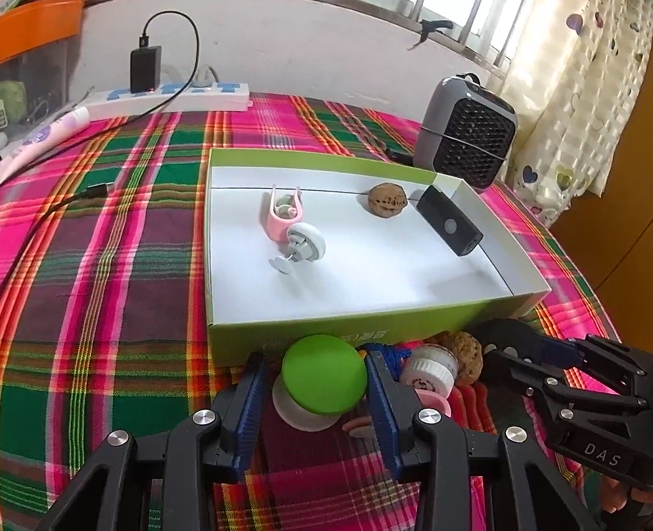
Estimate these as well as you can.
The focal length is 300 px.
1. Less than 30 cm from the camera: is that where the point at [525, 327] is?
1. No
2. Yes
2.
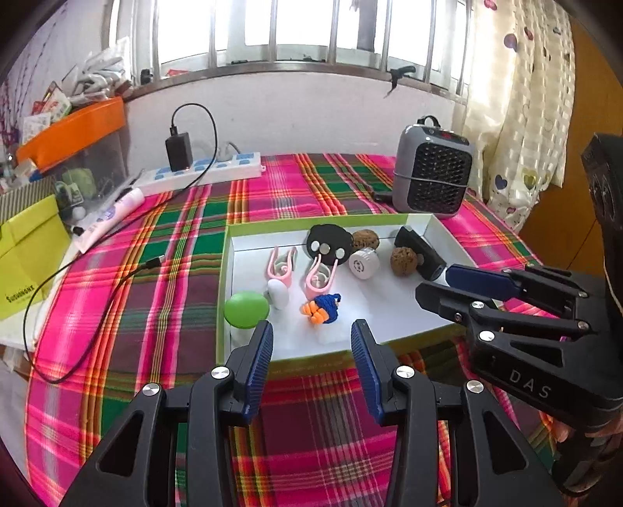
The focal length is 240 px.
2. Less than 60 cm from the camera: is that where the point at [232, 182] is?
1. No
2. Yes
2.
